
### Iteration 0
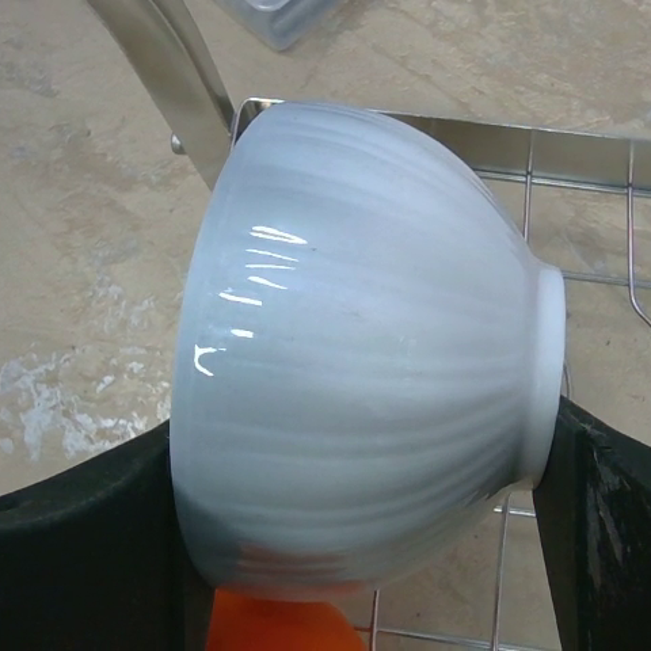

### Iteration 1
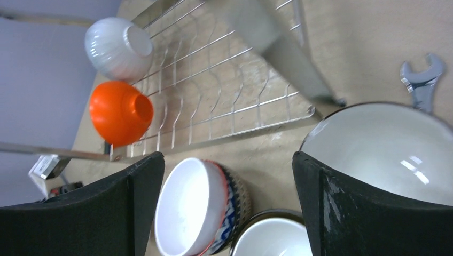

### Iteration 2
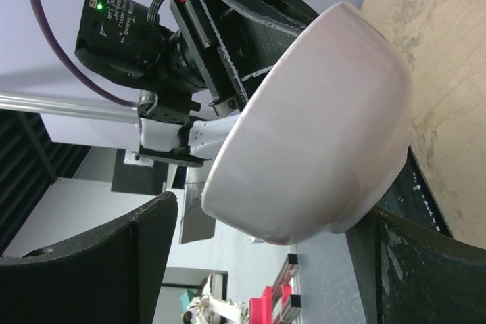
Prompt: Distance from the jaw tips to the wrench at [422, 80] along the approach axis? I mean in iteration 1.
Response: 0.102 m

